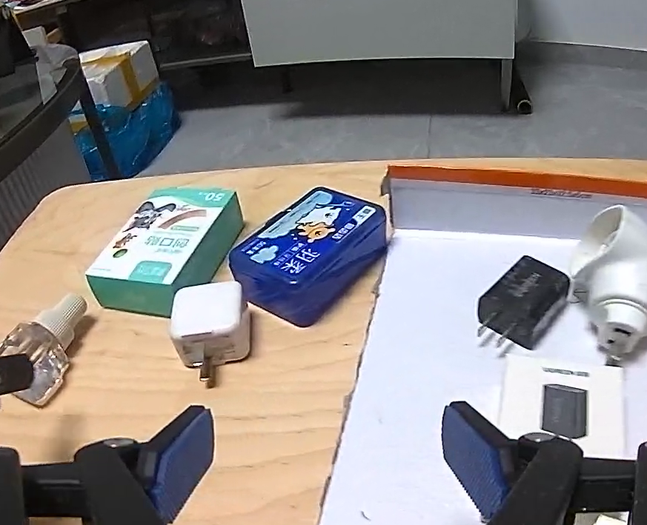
Query: Less than 20 cm between the lens and the point at 473,346?
(a) Yes (b) No
Result: (b)
Query: Which is more close to camera, the point at 150,425 or the point at 634,24?
(a) the point at 634,24 (b) the point at 150,425
Result: (b)
Query: Is it the point at 35,415 or the point at 324,141 that's farther from the camera?
(a) the point at 324,141 (b) the point at 35,415
Result: (a)
Query: Is the camera closer to the point at 495,100 than to the point at 114,215?
(a) No (b) Yes
Result: (a)
